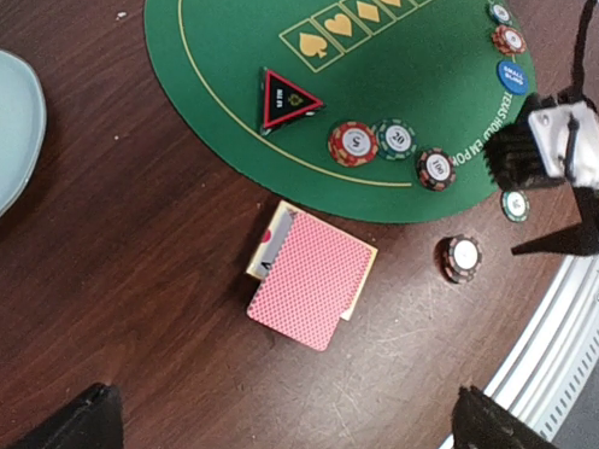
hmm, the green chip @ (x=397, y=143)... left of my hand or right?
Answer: Going by the photo, right.
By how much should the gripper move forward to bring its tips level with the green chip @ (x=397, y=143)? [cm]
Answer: 30.1 cm or so.
